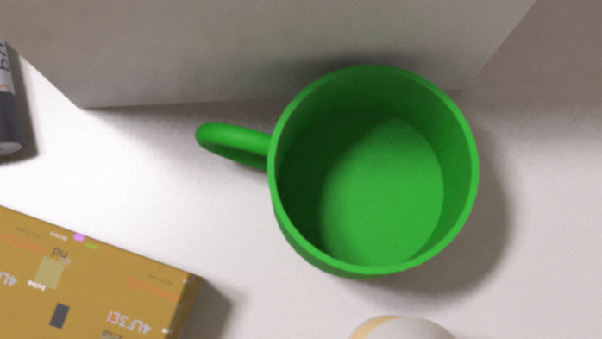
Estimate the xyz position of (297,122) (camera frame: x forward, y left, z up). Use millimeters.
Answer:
(418, 1, 22)

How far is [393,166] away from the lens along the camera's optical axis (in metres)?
0.45

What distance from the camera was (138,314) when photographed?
38.3 centimetres

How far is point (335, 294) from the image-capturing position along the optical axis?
44.3 centimetres

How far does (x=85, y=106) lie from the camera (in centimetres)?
45.3

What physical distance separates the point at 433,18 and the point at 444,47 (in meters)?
0.04

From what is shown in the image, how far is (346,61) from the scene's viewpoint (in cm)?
39.6

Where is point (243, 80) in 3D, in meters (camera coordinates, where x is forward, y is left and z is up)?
(0.419, 0.027, 0.042)

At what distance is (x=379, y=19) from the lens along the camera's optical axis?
0.34m

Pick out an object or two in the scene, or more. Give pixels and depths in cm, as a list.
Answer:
- mug (362, 170): 44.9 cm

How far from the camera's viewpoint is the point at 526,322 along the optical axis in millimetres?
442

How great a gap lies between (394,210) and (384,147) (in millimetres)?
32

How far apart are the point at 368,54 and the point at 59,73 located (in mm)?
135

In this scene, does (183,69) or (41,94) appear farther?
(41,94)

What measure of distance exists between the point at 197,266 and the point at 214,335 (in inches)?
1.37

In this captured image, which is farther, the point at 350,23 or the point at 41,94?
the point at 41,94

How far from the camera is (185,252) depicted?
17.54 inches
